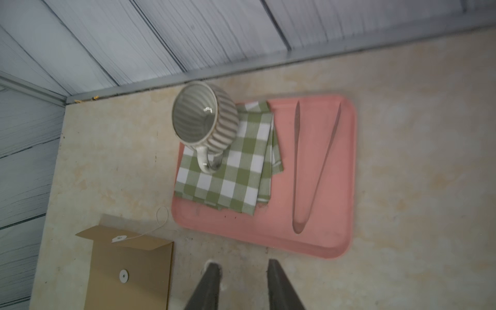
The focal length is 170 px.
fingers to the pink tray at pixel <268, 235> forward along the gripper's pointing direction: 0.138 meters.
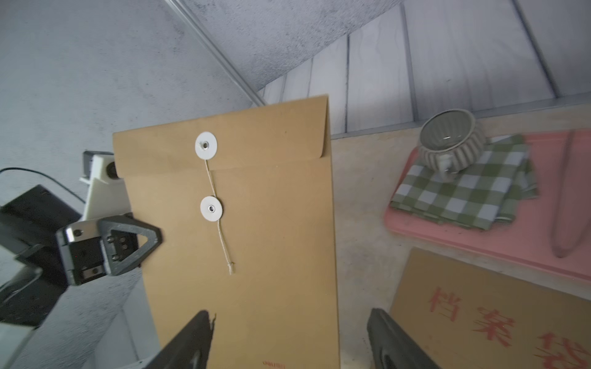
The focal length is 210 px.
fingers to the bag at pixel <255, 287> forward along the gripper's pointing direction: 0.089 meters.
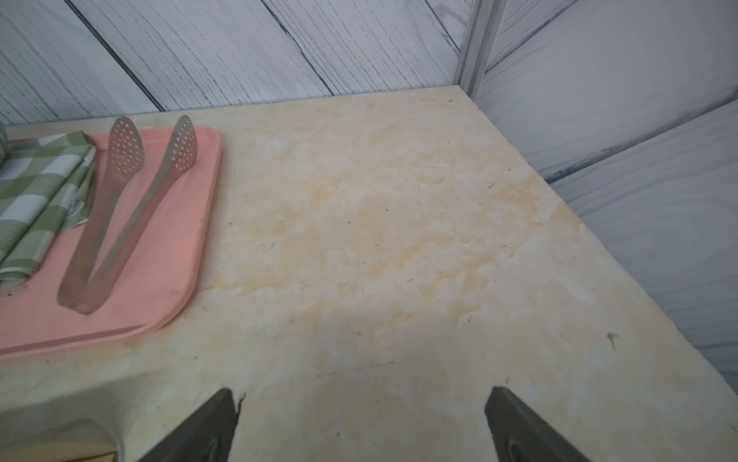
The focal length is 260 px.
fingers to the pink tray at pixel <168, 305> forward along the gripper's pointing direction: 0.073 meters.
